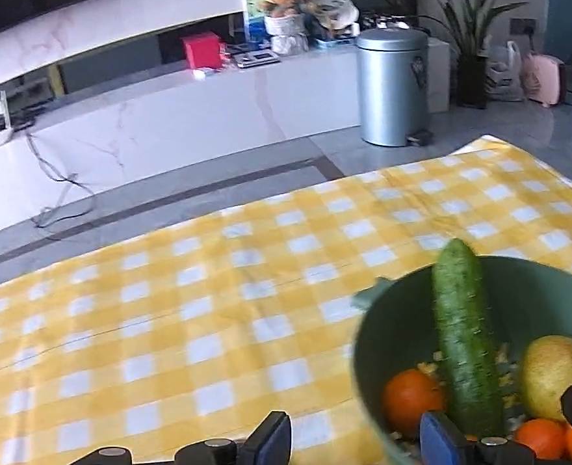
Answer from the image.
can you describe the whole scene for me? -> a table with a yellow and white checked cloth fills most of the view, with a dark green bowl on the right holding a cucumber-like vegetable and some round orange and yellowish produce. behind it there's a shiny floor, a silver trash can, a plant and a low white unit with assorted items on top. dark gripper parts poke in along the bottom edge.
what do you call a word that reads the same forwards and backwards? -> it's called a palindrome.
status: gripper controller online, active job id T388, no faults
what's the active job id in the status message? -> the active job id is T388.
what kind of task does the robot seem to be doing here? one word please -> picking
Checking: how far is the spot at column 78, row 44 from the yellow checked cloth at column 106, row 328? Use a full sentence. -> Going straight from the spot at column 78, row 44 to the yellow checked cloth at column 106, row 328 covers 158.2 cm.
Give me the depth of the yellow checked cloth at column 106, row 328. Use a full sentence. -> From the lens, the yellow checked cloth at column 106, row 328 is about 45.2 cm away.
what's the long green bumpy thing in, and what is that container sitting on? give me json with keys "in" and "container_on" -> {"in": "dark green bowl", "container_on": "yellow and white checked tablecloth"}
